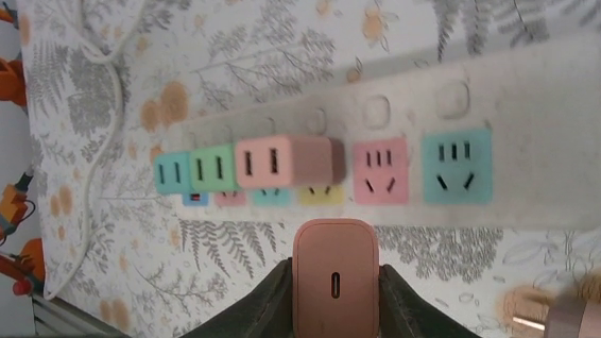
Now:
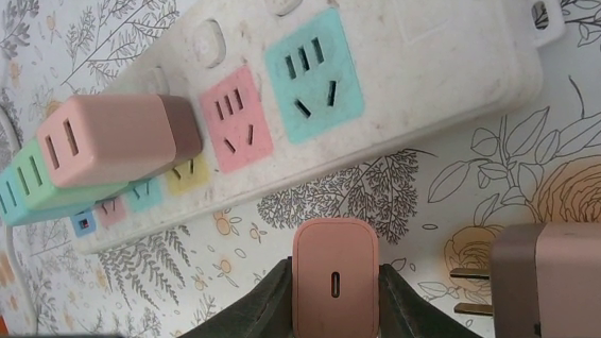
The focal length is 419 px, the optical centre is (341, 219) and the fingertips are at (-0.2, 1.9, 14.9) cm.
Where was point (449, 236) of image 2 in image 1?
[512, 289]
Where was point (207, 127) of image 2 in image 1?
[353, 166]
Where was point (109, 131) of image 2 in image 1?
[302, 163]
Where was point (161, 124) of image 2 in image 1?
[327, 161]
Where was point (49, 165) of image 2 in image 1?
[241, 170]
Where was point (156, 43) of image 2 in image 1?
[315, 84]
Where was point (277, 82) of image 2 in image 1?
[427, 159]
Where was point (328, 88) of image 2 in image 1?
[467, 177]
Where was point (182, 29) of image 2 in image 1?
[354, 93]
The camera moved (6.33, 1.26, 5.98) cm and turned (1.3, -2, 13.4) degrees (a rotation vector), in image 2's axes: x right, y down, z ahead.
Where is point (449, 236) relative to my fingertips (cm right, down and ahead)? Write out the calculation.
In image 1: (512, 289)
Lens distortion: small
Without the rotation = (512, 289) rotated by (-1.3, 2, -13.4) degrees = (543, 256)
Shift in x = 543 − 449 = 94 px
Pixels from centre = 543 − 341 = 202 px
Depth = (focal length × move right − pixels from centre × move ahead) ÷ shift = (419 × 6.33 − 202 × 5.98) ÷ 94 = (2652.27 − 1207.96) ÷ 94 = 1444.31 ÷ 94 = 15.4 cm
Right of the camera = (x − centre x) × depth ÷ focal length = (449 − 341) × 15.4 ÷ 419 = 4.0 cm
Down from the camera = (y − centre y) × depth ÷ focal length = (236 − 219) × 15.4 ÷ 419 = 0.6 cm
Offset = (right, down, depth) − fingertips = (4.0, 0.6, 15.4) − (-0.2, 1.9, 14.9) = (4.2, -1.3, 0.5) cm
Would closing now pinch that exact spot? maybe
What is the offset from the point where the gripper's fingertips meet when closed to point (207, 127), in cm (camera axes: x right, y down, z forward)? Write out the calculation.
In image 1: (353, 166)
Lens distortion: small
Without the rotation = (353, 166) rotated by (-1.3, 2, -13.4) degrees = (356, 172)
Shift in x = 356 − 207 = 149 px
Pixels from centre = 356 − 341 = 15 px
Depth = (focal length × move right − pixels from centre × move ahead) ÷ shift = (419 × 6.33 − 15 × 5.98) ÷ 149 = (2652.27 − 89.7) ÷ 149 = 2562.57 ÷ 149 = 17.2 cm
Right of the camera = (x − centre x) × depth ÷ focal length = (207 − 341) × 17.2 ÷ 419 = -5.5 cm
Down from the camera = (y − centre y) × depth ÷ focal length = (127 − 219) × 17.2 ÷ 419 = -3.8 cm
Offset = (right, down, depth) − fingertips = (-5.5, -3.8, 17.2) − (-0.2, 1.9, 14.9) = (-5.3, -5.7, 2.3) cm
Would closing now pinch that exact spot? no
